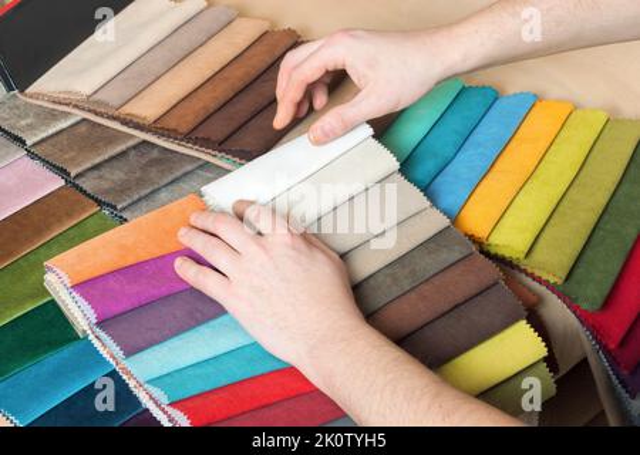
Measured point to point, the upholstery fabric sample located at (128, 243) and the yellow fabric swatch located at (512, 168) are 40.3 centimeters apart.
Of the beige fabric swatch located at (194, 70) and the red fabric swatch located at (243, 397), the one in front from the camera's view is the red fabric swatch.
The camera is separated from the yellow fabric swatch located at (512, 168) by 119.5 centimeters.
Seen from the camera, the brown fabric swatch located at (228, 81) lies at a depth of 131.7 centimeters.
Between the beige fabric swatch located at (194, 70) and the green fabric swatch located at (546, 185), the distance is 43.3 centimeters.
